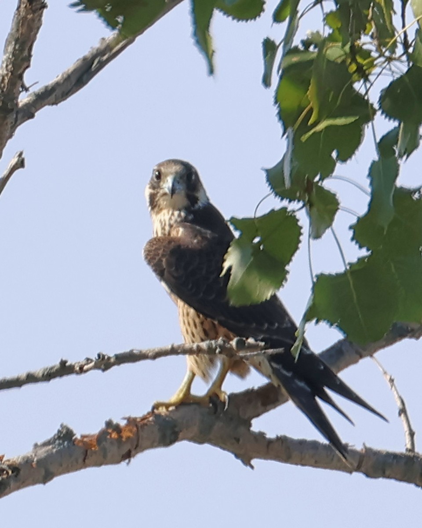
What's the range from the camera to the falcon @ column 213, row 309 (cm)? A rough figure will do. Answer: 165 centimeters
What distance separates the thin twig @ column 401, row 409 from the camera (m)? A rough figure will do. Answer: 1.43 meters
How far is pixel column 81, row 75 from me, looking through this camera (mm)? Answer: 1327 millimeters
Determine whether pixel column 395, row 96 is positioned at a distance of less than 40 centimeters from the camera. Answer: No
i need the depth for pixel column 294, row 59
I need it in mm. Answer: 851 millimeters
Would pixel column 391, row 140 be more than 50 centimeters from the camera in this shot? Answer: Yes
